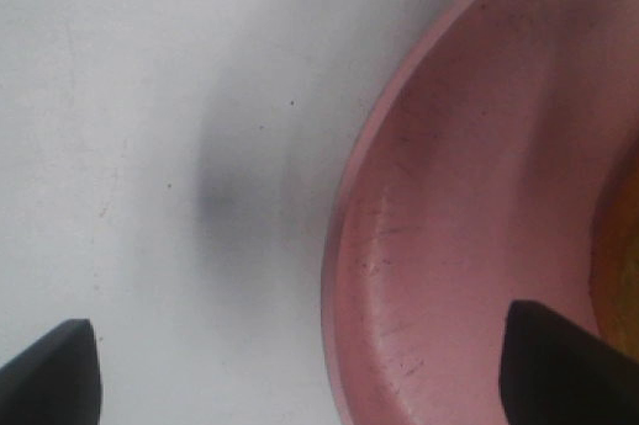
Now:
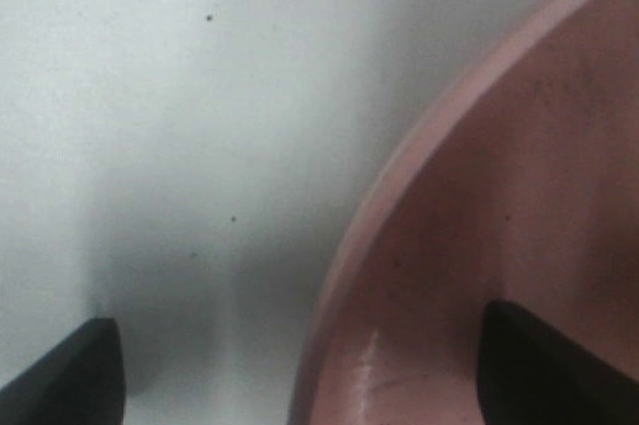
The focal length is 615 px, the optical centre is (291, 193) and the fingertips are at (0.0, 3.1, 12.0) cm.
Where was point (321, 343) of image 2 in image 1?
[345, 202]
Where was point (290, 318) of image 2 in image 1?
[325, 179]
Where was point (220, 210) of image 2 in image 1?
[283, 95]
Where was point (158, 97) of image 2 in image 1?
[247, 10]
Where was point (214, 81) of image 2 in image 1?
[288, 0]
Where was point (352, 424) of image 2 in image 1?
[365, 256]
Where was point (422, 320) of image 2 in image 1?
[418, 184]
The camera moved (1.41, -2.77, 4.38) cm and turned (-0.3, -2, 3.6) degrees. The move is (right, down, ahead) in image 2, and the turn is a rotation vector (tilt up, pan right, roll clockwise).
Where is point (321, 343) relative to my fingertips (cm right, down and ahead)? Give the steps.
In image 1: (345, 202)
Lens distortion: small
Corrected for the turn = (345, 202) rotated by (0.3, 2, -3.6) degrees = (367, 195)
Parallax in y = 195 - 343 = -148 px
Pixels from centre = 195 - 193 = 2 px
Depth = (focal length * move down - pixels from centre * move ahead) / parallax = (615 * (-2.77) - 2 * 4.38) / (-148) = (-1703.55 - 8.76) / (-148) = -1712.31 / (-148) = 11.6 cm
Right of the camera = (x - centre x) * depth / focal length = (321 - 291) * 11.6 / 615 = 0.6 cm
Down from the camera = (y - centre y) * depth / focal length = (343 - 193) * 11.6 / 615 = 2.8 cm
Offset = (right, down, depth) - fingertips = (0.6, 2.8, 11.6) - (0.0, 3.1, 12.0) = (0.6, -0.3, -0.4) cm
If I closed now, would that point be between the fingertips? yes
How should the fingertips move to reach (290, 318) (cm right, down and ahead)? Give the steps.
In image 1: (325, 179)
Lens distortion: small
Corrected for the turn = (325, 179) rotated by (0.3, 2, -3.6) degrees = (346, 173)
Parallax in y = 173 - 318 = -145 px
Pixels from centre = 173 - 193 = -20 px
Depth = (focal length * move down - pixels from centre * move ahead) / parallax = (615 * (-2.77) - (-20) * 4.38) / (-145) = (-1703.55 - (-87.6)) / (-145) = -1615.95 / (-145) = 11.1 cm
Right of the camera = (x - centre x) * depth / focal length = (290 - 291) * 11.1 / 615 = 0.0 cm
Down from the camera = (y - centre y) * depth / focal length = (318 - 193) * 11.1 / 615 = 2.3 cm
Offset = (right, down, depth) - fingertips = (0.0, 2.3, 11.1) - (0.0, 3.1, 12.0) = (0.0, -0.8, -0.9) cm
If I closed now, would that point be between the fingertips? maybe
